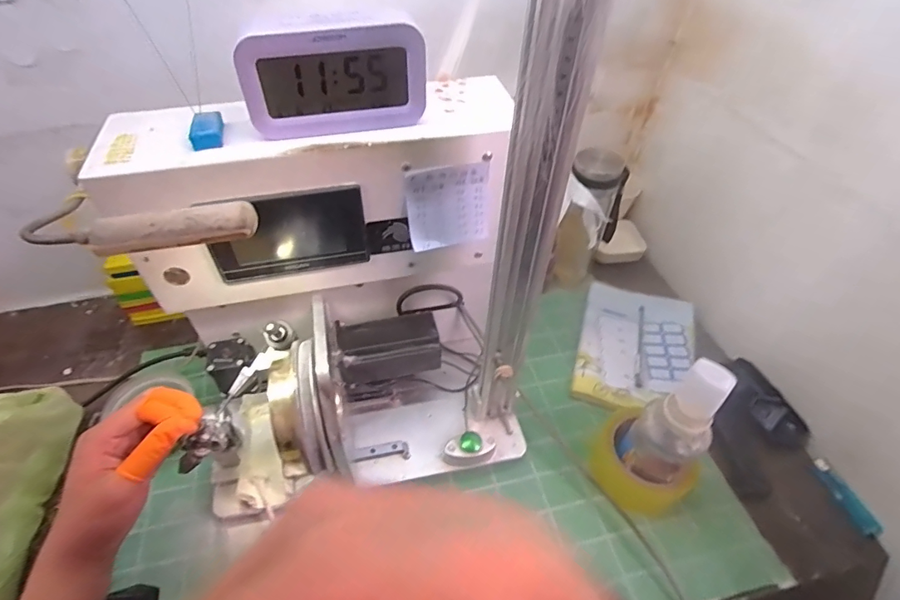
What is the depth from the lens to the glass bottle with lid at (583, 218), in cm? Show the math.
Edge pixels: (605, 149), (571, 288)
Real span across the view: about 20.1 cm
Apparent span = sqrt((605 - 571)^2 + (288 - 149)^2) = 143 px
Focal length: about 470 px
Distance = focal length * real span / apparent span = 470 * 20.1 / 143 = 66.1 cm
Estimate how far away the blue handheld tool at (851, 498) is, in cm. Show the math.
Edge pixels: (813, 459), (878, 537)
Real span across the view: about 10.7 cm
Apparent span = sqrt((878 - 813)^2 + (537 - 459)^2) = 102 px
Distance = focal length * real span / apparent span = 470 * 10.7 / 102 = 49.3 cm
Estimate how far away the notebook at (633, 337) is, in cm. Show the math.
Edge pixels: (613, 286), (613, 407)
Real span across the view: about 16.6 cm
Apparent span = 407 - 286 = 121 px
Distance = focal length * real span / apparent span = 470 * 16.6 / 121 = 64.5 cm
